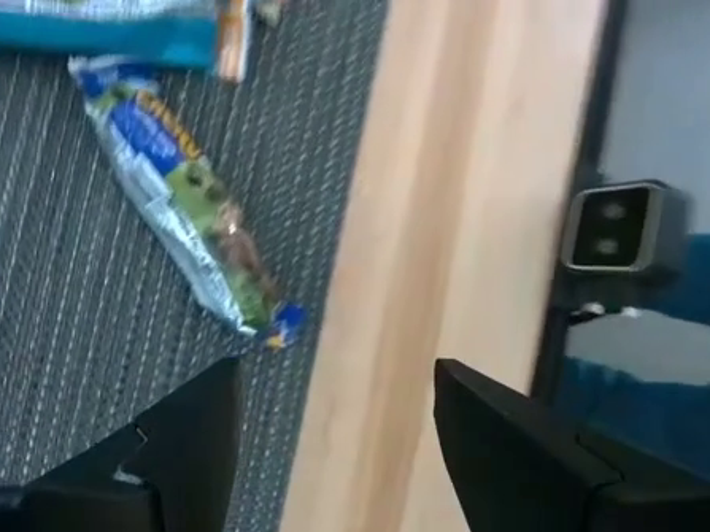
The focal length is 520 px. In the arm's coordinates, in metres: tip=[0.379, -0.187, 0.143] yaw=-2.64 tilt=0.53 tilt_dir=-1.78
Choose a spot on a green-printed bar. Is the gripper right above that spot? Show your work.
Green-printed bar: pixel (194, 207)
Spot straight below the gripper: (214, 346)
Gap right in the image ≈ -0.013 m
Gap up in the image ≈ 0.056 m
Image right, in the arm's axes = (cos(yaw), sin(yaw)) = (cos(-2.64), sin(-2.64)) = (-0.877, -0.481)
Image up, in the arm's axes = (-sin(yaw), cos(yaw)) = (0.481, -0.877)
Move = gap right · image right + gap up · image up = -0.013 · (-0.877, -0.481) + 0.056 · (0.481, -0.877) = (0.038, -0.043) m
Goal = tip + move = (0.379, -0.187) + (0.038, -0.043) = (0.417, -0.230) m
Distance to move = √(0.038² + (-0.043)²) = 0.057 m
Lined up (within 0.02 m)? 0.057 ≥ 0.02, so no
